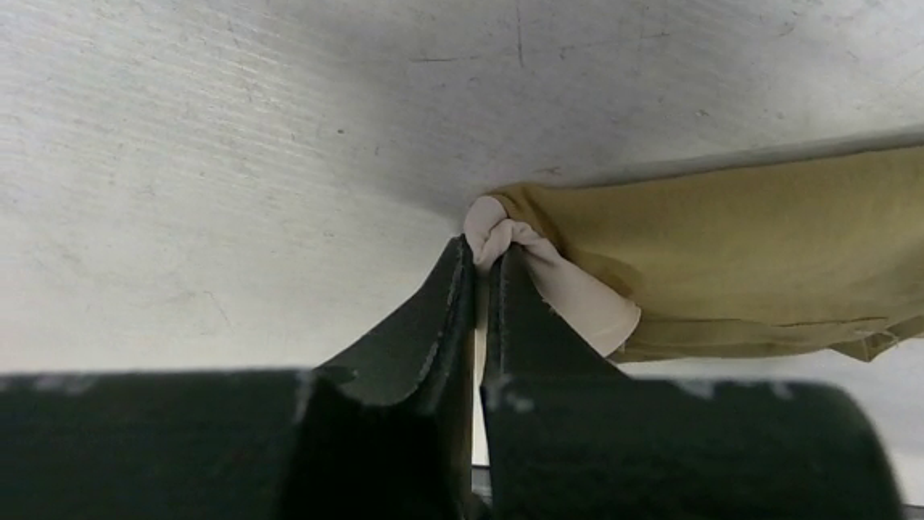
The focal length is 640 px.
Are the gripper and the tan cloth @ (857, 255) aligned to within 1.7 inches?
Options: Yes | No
No
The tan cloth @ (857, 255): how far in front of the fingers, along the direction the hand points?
0.5 centimetres.
